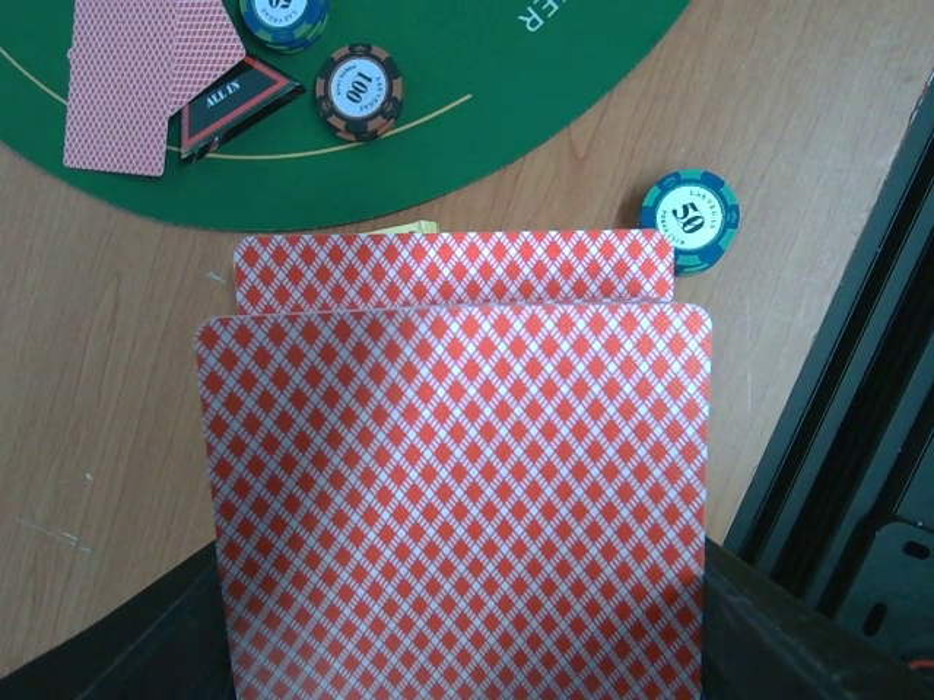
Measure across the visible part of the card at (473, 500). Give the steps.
Actual span: about 6.2 cm
Edges: (215, 500), (704, 500)
Apparent span = 704 - 215 = 489 px
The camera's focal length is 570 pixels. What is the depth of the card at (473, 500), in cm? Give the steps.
Depth = focal length * actual span / apparent span = 570 * 6.2 / 489 = 7.2 cm
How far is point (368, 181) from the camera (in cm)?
26.9
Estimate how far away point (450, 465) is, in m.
0.07
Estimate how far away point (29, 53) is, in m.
0.29
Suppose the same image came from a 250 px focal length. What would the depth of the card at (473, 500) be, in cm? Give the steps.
Depth = focal length * actual span / apparent span = 250 * 6.2 / 489 = 3.2 cm
